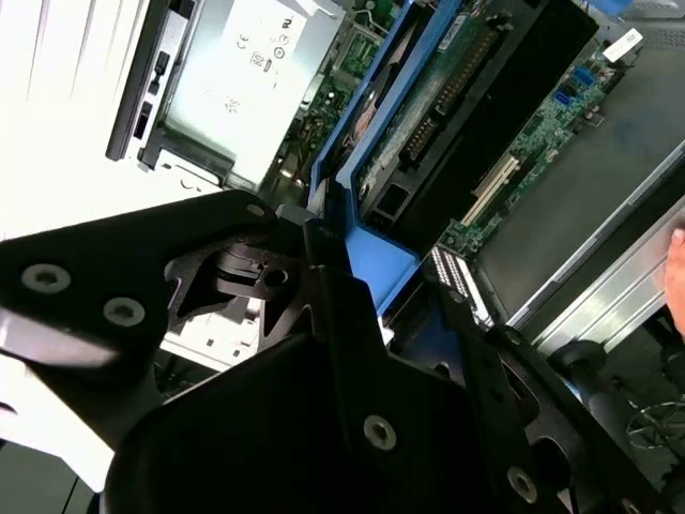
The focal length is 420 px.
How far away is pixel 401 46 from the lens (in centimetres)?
18.9

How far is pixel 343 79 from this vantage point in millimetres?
391

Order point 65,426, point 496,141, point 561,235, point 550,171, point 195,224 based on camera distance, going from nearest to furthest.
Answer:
point 65,426, point 195,224, point 496,141, point 561,235, point 550,171

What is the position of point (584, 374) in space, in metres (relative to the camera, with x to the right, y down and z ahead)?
(0.331, 0.162, 0.570)

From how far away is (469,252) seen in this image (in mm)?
492

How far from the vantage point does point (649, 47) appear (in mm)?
383

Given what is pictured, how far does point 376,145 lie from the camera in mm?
152

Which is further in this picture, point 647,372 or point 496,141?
point 647,372

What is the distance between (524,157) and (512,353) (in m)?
0.374

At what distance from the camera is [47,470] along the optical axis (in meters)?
1.083

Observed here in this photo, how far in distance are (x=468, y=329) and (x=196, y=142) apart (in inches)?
9.47

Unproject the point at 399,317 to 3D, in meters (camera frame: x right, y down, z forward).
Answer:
(0.019, 0.020, 0.134)

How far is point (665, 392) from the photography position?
1.648 metres

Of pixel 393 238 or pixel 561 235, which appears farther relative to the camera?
pixel 561 235

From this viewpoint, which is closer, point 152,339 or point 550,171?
point 152,339

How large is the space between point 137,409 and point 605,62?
18.68 inches

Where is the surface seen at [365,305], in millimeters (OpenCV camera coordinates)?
(5, 11, 92)

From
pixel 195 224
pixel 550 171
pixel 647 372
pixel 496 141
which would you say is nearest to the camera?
pixel 195 224

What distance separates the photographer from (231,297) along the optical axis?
0.107 meters

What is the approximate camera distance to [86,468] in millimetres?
67

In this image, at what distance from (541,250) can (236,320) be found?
0.923ft

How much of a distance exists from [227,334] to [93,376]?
52.1cm

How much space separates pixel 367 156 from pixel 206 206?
7.4 cm
